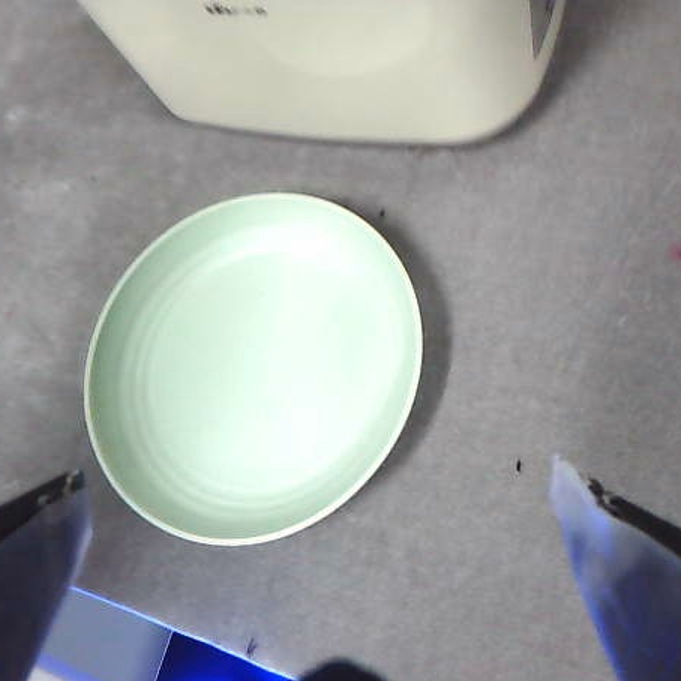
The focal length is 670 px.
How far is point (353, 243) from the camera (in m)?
0.387
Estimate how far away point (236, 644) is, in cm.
35.1
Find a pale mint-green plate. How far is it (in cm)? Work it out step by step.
Position in the image: (254, 359)
Edge pixels: (123, 498), (383, 238)
Size in the image = √((383 − 123)² + (498 − 238)²) = 368 px
Physical size ≈ 19.9 cm
Depth = focal length × physical size ÷ size in the image = 670 × 19.9 ÷ 368 = 36.2 cm
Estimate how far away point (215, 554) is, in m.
0.369
